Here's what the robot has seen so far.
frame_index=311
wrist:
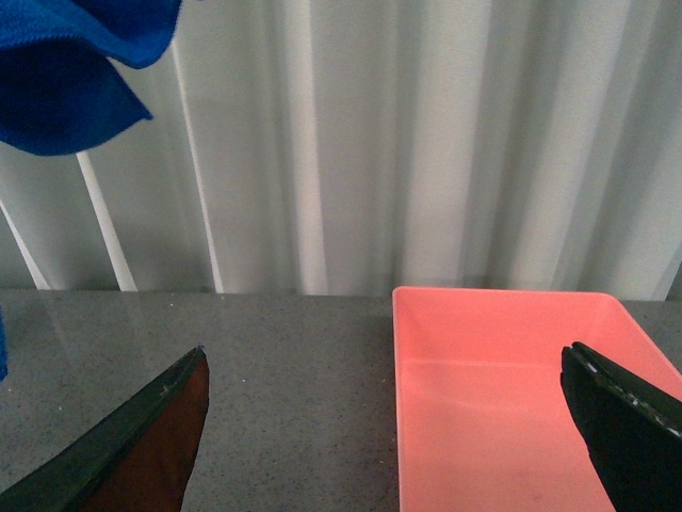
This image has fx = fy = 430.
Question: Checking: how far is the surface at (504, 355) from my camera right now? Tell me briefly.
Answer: Somewhere near 51.3 cm.

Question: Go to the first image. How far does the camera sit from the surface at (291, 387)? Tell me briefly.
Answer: 49.7 cm from the camera.

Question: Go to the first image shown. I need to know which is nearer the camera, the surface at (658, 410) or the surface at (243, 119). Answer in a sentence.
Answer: The surface at (658, 410) is nearer.

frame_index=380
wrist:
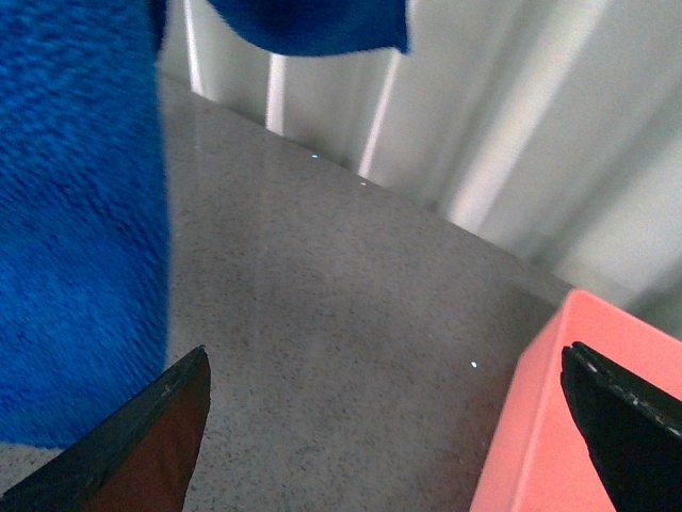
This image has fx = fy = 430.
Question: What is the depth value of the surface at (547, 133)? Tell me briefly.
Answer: About 44.9 cm.

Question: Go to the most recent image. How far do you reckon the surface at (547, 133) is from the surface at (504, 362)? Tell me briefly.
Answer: Straight line: 24.6 cm.

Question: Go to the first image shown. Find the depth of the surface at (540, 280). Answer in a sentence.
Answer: The surface at (540, 280) sits about 61.9 cm away.

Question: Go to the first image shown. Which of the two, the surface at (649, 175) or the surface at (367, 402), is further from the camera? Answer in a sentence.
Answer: The surface at (649, 175) is the farther one.

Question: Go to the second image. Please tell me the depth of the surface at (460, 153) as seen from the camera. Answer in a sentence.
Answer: The surface at (460, 153) sits about 53.4 cm away.

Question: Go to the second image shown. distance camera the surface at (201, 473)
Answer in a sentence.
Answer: It's 32.0 cm away.

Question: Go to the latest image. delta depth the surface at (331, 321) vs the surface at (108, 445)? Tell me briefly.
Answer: 36.7 cm behind.

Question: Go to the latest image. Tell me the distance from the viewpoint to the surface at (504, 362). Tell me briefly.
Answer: Looks like 43.9 cm.

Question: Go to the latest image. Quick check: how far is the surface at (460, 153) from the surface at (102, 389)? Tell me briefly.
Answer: Just about 50.3 cm.

